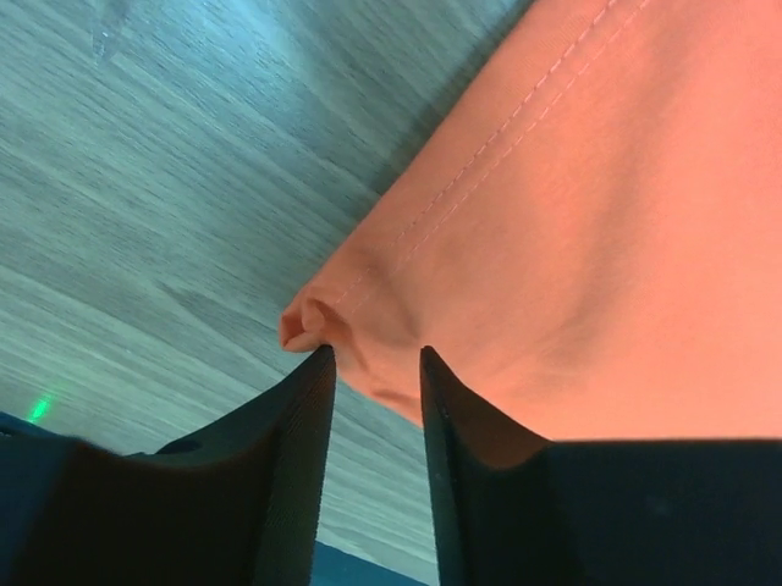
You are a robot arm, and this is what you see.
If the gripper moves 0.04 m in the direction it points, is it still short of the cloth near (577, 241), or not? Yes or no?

No

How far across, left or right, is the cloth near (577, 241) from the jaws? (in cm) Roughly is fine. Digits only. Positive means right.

+6

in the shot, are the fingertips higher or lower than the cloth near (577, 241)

Lower

